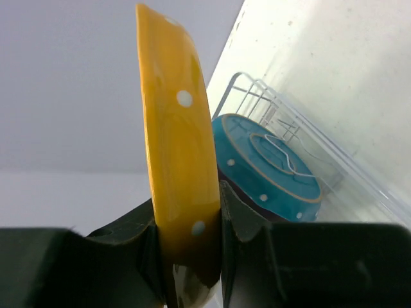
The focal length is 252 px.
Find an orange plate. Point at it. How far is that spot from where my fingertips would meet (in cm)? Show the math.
Where the fingertips would meet: at (197, 185), depth ~ 14.9 cm
Orange plate: at (180, 161), depth ~ 8.2 cm
Ahead = object depth - fingertip depth = 8.2 - 14.9 = -6.7 cm
Right of the fingertips ~ -0.3 cm
Down from the fingertips ~ -1.5 cm
Straight-line distance = sqrt(ahead**2 + right**2 + down**2) = sqrt((-6.7)**2 + (-0.3)**2 + (-1.5)**2) = 6.9 cm
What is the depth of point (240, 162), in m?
0.274
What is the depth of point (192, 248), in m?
0.090
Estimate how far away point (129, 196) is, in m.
0.658
